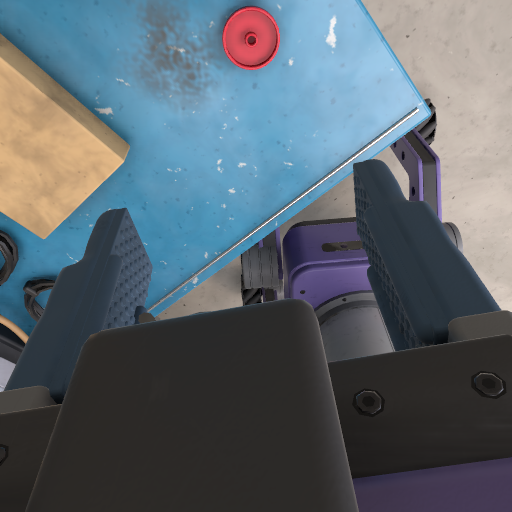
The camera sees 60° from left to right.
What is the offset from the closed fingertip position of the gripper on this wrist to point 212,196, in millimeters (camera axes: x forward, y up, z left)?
(249, 42, 36)

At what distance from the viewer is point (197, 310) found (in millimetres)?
1274

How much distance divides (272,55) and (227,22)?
3.9cm

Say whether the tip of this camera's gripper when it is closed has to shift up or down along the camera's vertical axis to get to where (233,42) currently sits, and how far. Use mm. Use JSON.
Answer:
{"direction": "up", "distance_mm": 144}

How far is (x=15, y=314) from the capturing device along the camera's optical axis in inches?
19.25

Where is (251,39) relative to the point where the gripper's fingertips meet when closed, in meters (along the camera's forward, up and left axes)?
(0.165, 0.146, 0.000)

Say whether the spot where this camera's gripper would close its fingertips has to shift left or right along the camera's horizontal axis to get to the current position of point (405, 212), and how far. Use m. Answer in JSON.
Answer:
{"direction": "right", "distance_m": 0.044}

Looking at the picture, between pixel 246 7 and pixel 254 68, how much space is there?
1.61 inches

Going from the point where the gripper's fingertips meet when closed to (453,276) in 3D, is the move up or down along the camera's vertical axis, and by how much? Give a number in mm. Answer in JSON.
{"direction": "down", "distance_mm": 18}

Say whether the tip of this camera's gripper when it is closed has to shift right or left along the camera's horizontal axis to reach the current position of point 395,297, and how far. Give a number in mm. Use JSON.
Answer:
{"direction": "right", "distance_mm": 40}

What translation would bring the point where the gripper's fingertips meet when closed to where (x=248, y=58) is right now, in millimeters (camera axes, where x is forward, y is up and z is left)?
(173, 135, 2)

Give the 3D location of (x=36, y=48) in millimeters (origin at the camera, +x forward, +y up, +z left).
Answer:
(322, 152, 161)

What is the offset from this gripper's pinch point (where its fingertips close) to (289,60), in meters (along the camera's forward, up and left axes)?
(0.178, 0.136, -0.029)

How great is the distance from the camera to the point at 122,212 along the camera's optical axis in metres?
0.15

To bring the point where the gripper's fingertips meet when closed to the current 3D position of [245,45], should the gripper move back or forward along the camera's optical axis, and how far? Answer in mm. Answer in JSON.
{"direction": "forward", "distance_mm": 168}

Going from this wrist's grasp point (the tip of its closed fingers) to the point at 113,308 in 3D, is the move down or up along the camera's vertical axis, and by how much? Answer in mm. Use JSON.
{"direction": "down", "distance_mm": 28}

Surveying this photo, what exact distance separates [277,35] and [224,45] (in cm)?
3.9

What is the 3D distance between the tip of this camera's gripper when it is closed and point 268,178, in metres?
0.25

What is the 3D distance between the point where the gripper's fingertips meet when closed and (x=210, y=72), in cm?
22.3

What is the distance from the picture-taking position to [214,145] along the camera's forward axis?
375 millimetres
